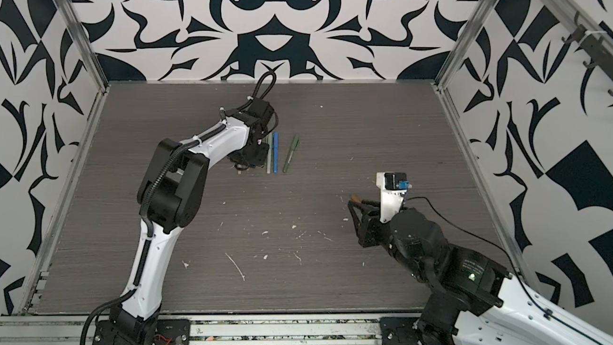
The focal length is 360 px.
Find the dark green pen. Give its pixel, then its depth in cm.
(293, 146), 106.7 cm
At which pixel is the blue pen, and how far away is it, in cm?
(275, 137), 109.0 cm
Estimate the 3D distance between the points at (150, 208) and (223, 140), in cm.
17.8
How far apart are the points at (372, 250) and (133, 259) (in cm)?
55.8
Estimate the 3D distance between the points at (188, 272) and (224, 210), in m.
0.17
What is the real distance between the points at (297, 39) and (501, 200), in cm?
74.9
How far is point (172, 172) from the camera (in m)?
0.64
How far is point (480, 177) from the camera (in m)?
1.07
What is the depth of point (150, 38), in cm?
115.7
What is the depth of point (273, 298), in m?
0.81
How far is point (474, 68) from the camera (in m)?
1.13
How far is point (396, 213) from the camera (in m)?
0.58
